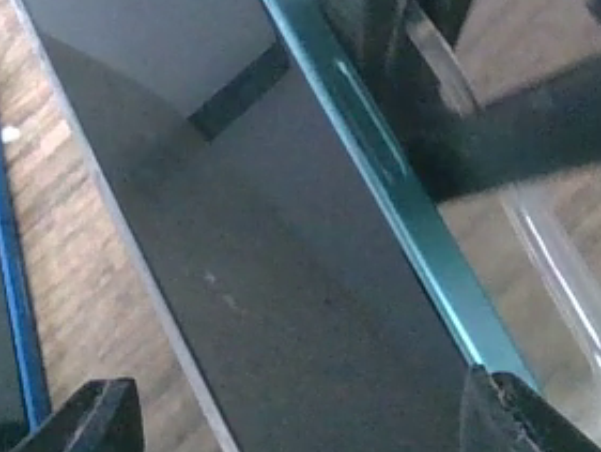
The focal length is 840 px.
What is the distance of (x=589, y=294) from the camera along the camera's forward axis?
0.182 m

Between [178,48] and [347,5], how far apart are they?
0.038 metres

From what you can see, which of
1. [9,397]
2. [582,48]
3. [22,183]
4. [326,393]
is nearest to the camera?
[326,393]

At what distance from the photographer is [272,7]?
11.0 cm

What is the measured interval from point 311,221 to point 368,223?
0.045 feet

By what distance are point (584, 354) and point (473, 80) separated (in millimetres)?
69

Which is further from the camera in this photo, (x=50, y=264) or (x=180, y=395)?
(x=50, y=264)

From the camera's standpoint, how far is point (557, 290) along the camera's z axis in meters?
0.182

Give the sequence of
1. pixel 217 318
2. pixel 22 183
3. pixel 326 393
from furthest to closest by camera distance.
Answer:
pixel 22 183, pixel 217 318, pixel 326 393

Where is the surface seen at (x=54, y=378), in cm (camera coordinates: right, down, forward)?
(-6.6, 4.0, 23.1)

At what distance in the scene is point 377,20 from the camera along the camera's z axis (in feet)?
0.354

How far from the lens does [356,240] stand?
0.374 feet

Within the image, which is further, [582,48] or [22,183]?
[22,183]

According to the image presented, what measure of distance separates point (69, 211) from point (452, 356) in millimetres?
163

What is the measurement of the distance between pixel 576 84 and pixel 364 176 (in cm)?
3.3

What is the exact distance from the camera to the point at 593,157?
3.37 inches

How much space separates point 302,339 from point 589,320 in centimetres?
7.7

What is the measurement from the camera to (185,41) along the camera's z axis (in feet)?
0.433

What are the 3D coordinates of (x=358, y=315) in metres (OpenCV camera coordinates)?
(0.008, 0.012, 0.120)

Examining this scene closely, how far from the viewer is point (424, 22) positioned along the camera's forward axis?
115 mm

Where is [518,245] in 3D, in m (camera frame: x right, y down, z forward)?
(0.049, 0.004, 0.192)

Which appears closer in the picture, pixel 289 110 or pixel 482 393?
pixel 482 393

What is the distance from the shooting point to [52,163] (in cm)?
24.9
